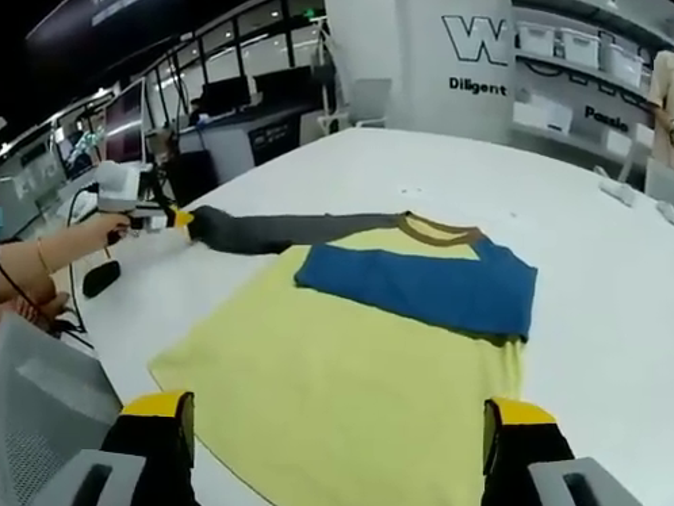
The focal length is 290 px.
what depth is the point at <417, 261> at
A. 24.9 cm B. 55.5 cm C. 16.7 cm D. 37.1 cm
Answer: D
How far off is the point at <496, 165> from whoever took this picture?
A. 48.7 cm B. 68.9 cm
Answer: B
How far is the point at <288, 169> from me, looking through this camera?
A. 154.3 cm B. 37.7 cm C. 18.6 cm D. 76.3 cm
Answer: D
